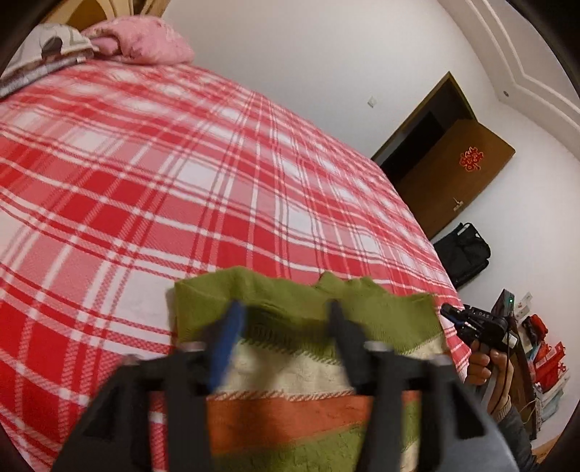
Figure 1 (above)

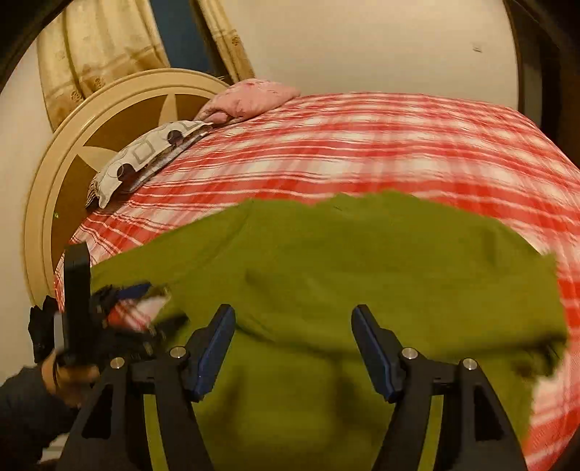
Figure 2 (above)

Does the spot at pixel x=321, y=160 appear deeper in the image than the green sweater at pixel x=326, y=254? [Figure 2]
yes
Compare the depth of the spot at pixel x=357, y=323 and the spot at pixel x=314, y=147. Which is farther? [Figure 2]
spot at pixel x=314, y=147
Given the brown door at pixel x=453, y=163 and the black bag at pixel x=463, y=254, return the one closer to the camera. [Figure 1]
black bag
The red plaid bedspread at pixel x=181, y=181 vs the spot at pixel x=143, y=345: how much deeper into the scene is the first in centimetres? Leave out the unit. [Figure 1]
11.4
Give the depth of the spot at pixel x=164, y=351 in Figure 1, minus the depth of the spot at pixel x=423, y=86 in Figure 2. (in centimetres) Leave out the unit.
-111.6
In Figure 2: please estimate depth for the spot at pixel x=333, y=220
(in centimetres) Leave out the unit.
25.6
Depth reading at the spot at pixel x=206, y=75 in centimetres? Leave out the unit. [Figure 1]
67.0
